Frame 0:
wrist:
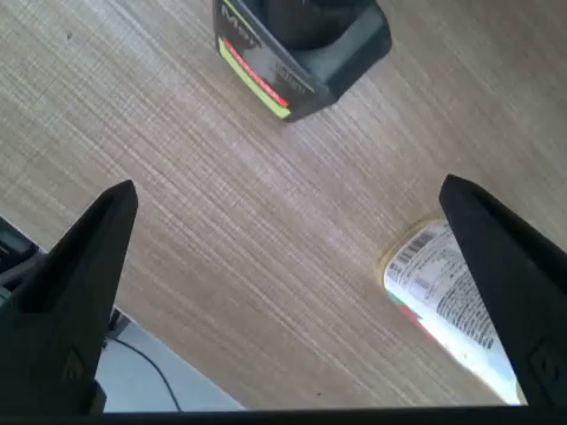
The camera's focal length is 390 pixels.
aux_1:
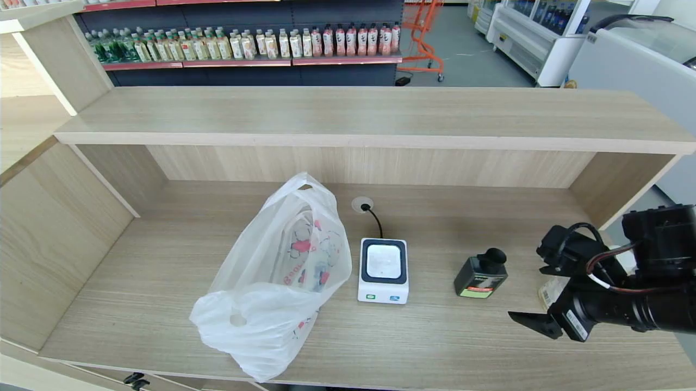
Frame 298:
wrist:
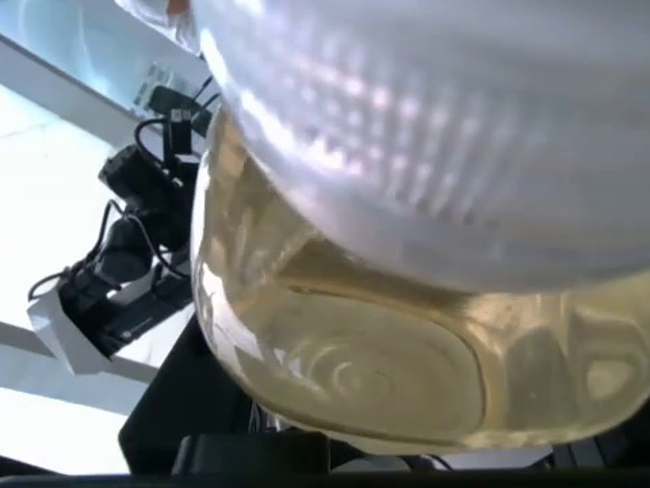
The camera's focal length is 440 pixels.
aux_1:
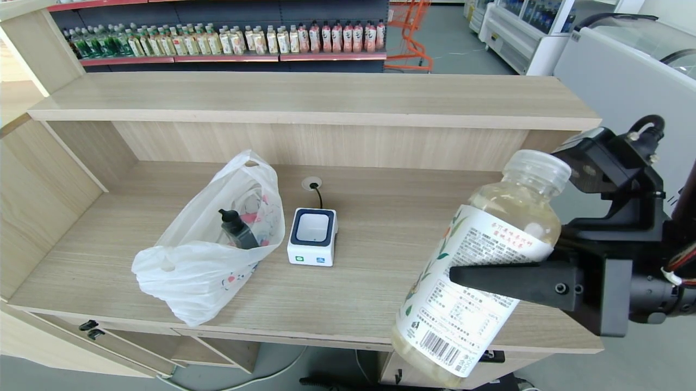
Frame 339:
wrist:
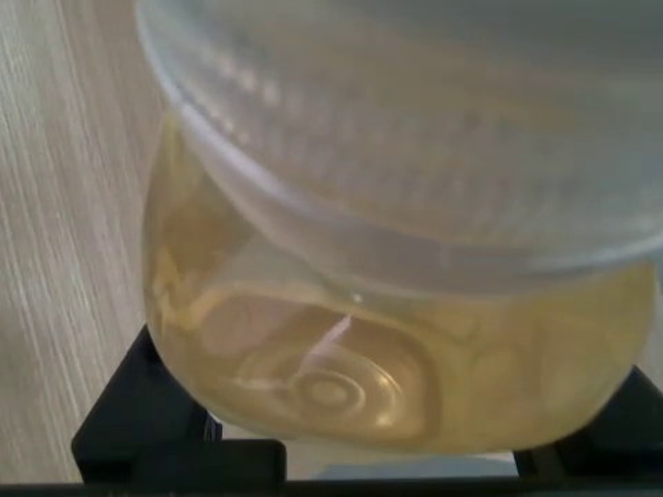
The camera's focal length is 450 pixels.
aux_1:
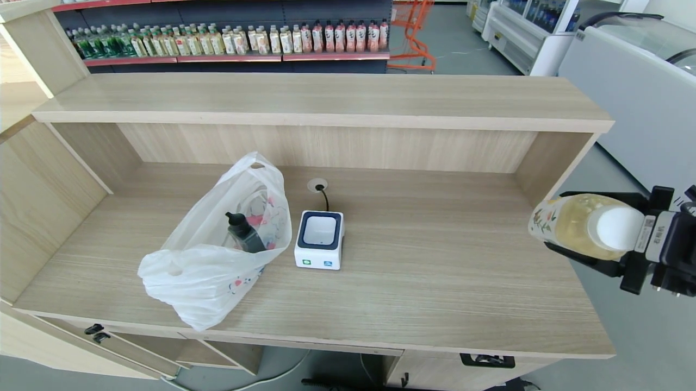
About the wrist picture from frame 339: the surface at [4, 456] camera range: 262 mm
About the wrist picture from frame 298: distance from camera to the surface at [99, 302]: 549 mm
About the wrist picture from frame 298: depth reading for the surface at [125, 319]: 552 mm
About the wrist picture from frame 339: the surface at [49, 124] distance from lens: 308 mm
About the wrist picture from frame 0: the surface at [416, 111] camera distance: 246 mm
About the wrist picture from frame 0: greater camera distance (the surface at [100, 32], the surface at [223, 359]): the surface at [223, 359]
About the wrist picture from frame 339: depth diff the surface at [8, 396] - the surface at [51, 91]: -51 mm
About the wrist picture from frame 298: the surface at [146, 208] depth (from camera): 515 mm
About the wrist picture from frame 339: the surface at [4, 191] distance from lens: 281 mm
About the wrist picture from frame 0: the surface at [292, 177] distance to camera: 234 mm
